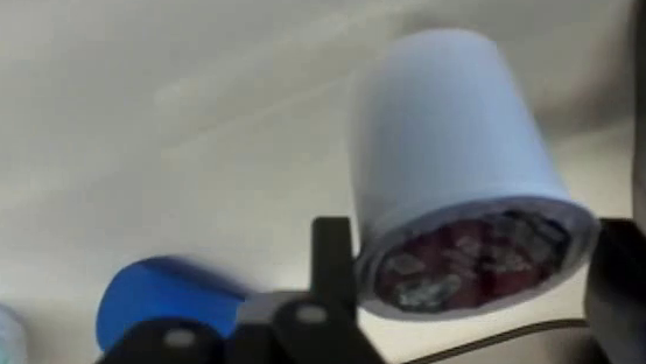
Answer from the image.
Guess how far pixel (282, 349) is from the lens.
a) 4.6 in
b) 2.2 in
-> a
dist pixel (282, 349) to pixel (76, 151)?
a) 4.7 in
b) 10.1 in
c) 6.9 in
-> a
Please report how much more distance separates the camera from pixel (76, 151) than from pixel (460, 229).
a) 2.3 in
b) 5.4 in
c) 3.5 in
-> a
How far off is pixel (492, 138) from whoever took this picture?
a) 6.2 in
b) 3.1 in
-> a
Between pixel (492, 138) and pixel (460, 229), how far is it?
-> 0.7 in.
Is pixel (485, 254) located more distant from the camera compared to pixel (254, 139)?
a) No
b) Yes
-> a
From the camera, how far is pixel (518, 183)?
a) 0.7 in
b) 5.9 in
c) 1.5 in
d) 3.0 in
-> b
